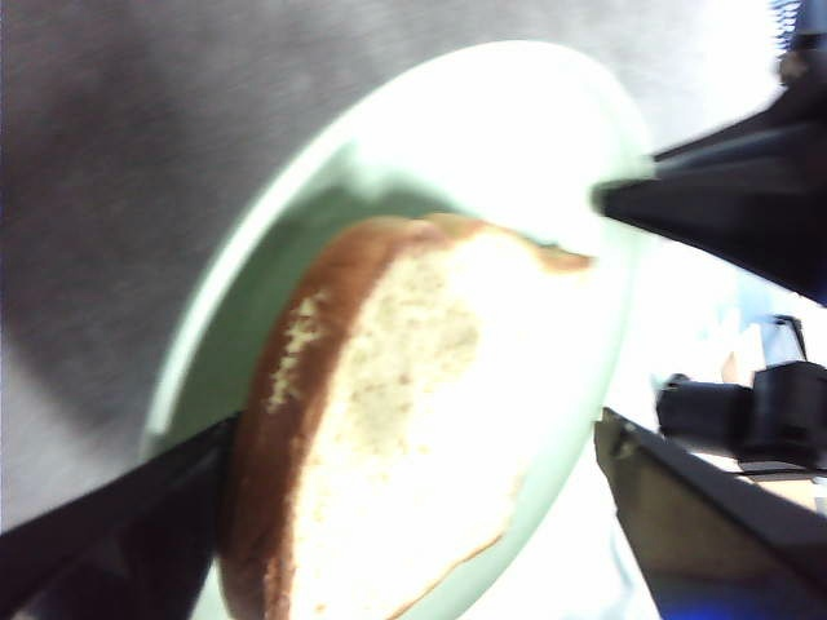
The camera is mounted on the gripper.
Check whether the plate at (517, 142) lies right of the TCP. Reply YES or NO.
YES

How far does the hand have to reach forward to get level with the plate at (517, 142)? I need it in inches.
2.7 in

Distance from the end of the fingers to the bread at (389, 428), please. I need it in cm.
1.8 cm

